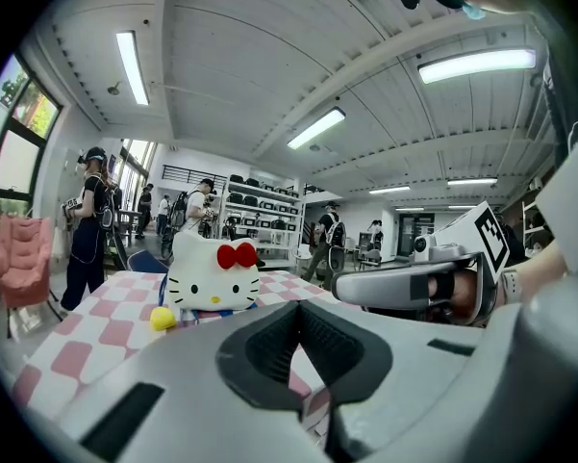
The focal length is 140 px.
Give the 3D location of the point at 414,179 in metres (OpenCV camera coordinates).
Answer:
(3.672, -1.537, 3.315)

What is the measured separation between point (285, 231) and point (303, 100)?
286.0cm

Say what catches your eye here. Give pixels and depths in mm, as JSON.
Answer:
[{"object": "backpack", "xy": [212, 273], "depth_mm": 334}]

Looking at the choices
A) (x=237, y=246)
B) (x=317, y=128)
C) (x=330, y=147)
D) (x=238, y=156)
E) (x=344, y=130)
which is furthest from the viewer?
(x=238, y=156)

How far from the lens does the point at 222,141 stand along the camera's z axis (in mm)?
2938

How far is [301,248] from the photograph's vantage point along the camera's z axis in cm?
366.2

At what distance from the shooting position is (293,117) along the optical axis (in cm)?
196.7

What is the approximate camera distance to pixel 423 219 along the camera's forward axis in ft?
16.534

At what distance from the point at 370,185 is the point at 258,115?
417.7 cm

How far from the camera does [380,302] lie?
0.102 meters

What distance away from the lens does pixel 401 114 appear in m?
1.473

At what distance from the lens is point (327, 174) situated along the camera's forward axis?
13.299ft

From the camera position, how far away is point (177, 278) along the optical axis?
0.295 m

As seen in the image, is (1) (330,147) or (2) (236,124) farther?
(1) (330,147)

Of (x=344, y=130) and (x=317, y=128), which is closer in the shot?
(x=317, y=128)

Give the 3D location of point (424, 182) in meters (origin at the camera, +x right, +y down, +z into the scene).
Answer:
(4.118, -1.500, 3.287)

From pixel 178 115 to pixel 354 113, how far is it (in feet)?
10.299

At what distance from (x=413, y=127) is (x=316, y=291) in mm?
2985
